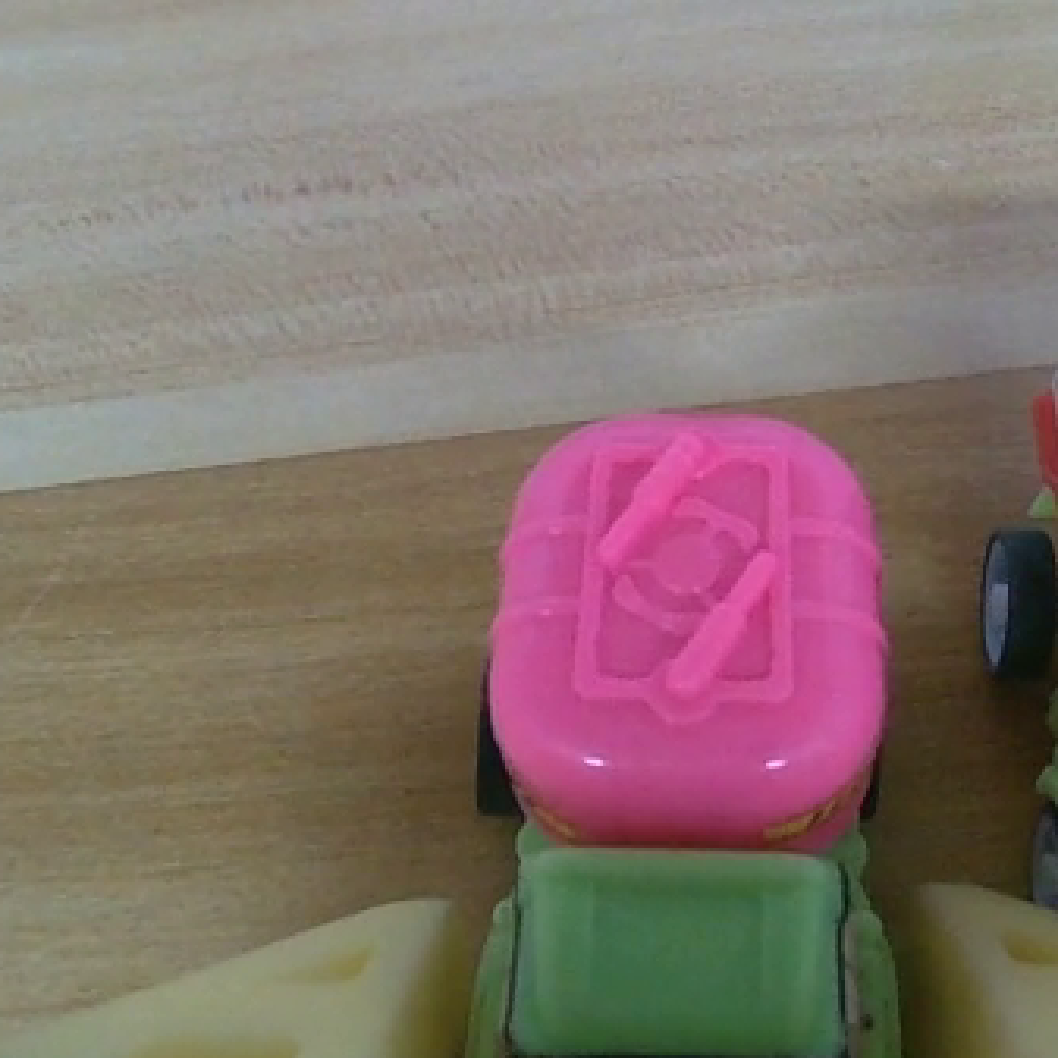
**Let me know the depth of the pink-topped toy at pixel (689, 642).
(1) 2.9 inches
(2) 4.7 inches**
1

**Please work out how wide the pink-topped toy at pixel (689, 642) is. Report lengths in inches.**
1.0 inches

